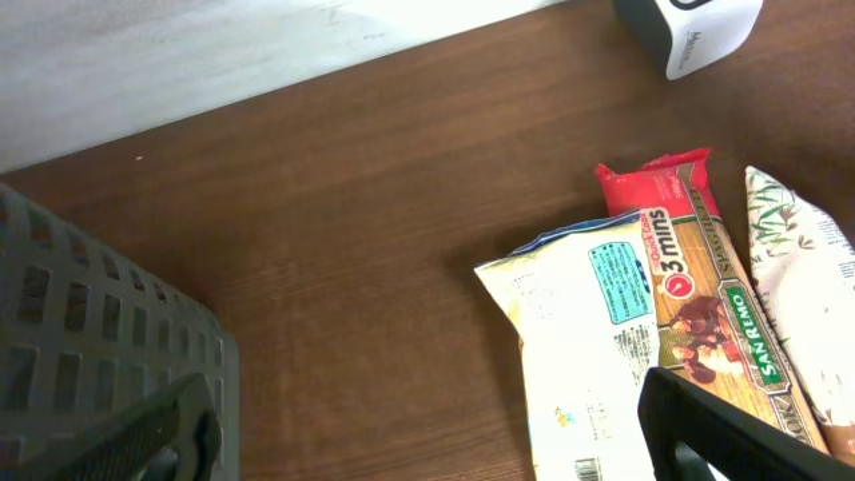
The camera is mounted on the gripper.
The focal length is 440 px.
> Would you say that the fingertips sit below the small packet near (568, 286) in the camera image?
Yes
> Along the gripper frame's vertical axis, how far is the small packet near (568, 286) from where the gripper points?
Down 10 centimeters
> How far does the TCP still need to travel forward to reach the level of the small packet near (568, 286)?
21 centimeters
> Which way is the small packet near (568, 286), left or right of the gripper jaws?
Right
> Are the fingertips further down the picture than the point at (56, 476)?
No
